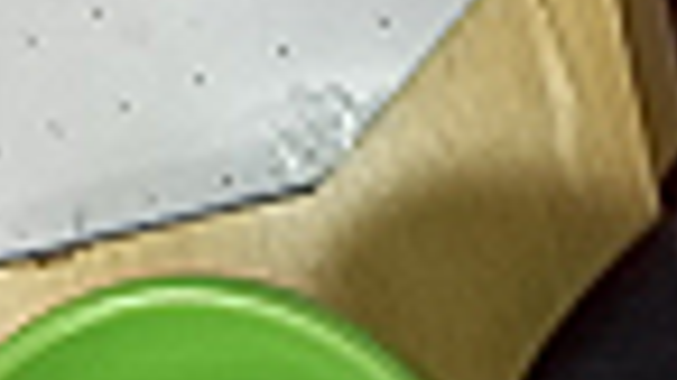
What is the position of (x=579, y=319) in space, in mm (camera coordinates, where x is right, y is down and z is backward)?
(60, 33, -205)

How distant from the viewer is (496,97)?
8.07 inches

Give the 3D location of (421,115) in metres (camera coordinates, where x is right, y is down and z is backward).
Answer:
(0.021, -0.019, -0.211)

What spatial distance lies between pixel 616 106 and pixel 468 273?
2.17 inches

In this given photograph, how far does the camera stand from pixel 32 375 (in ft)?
0.551

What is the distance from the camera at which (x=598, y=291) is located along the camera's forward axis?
20.2 cm

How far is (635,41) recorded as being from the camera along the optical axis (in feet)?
0.647

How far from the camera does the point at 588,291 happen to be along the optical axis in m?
0.203

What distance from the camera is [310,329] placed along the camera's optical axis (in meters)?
0.144

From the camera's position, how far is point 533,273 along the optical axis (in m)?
0.207

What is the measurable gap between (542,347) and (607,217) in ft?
0.121

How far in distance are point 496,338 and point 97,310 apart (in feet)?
0.335

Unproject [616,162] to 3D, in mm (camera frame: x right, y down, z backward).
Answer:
(66, -7, -198)

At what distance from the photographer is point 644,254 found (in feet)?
0.651

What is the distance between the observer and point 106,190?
0.249 metres

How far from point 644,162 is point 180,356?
0.376 feet
